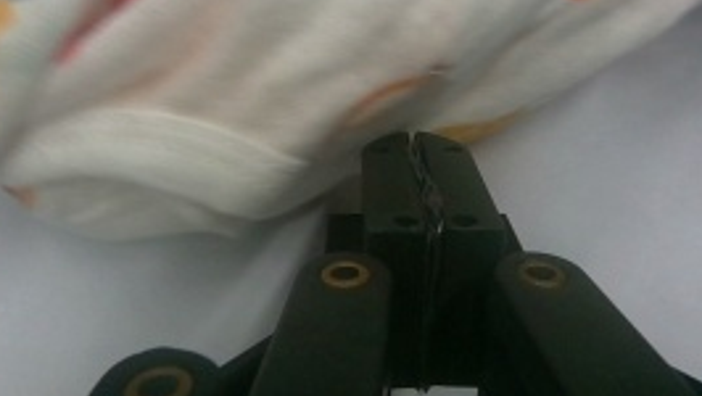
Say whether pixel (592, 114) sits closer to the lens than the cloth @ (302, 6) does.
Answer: No
